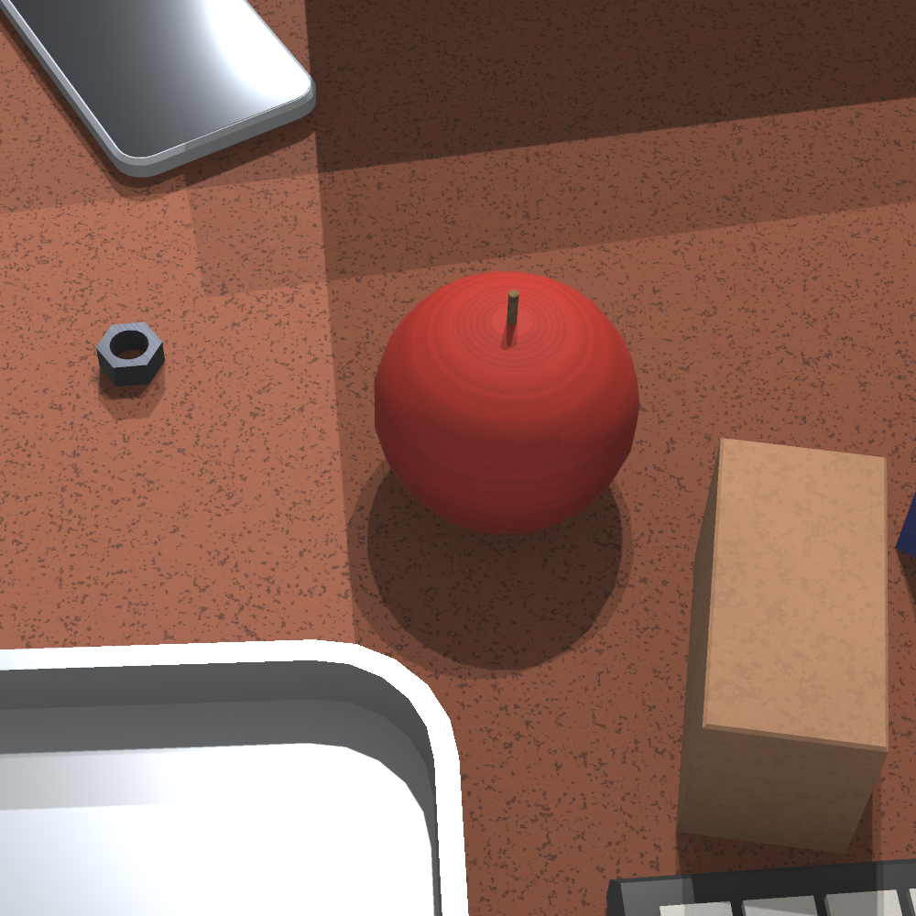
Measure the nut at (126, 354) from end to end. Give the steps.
True span ≈ 1.8 cm
Opposite edges: (98, 357), (163, 351)
Apparent span = √((163 − 98)² + (357 − 351)²) = 65 px
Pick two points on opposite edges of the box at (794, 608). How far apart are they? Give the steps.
True span ≈ 9.5 cm
Opposite edges: (778, 845), (805, 448)
Apparent span = √((805 − 778)² + (845 − 448)²) = 398 px
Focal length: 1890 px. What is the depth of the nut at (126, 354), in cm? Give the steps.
Depth = focal length × true span / apparent span = 1890 × 1.8 / 65 = 52.3 cm
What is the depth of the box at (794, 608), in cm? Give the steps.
Depth = focal length × true span / apparent span = 1890 × 9.5 / 398 = 45.1 cm
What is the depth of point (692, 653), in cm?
46.9
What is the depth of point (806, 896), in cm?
42.4
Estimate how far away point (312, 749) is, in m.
0.459
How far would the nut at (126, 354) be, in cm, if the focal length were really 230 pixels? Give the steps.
Depth = focal length × true span / apparent span = 230 × 1.8 / 65 = 6.4 cm
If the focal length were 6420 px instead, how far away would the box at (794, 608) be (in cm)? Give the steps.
Depth = focal length × true span / apparent span = 6420 × 9.5 / 398 = 153.2 cm
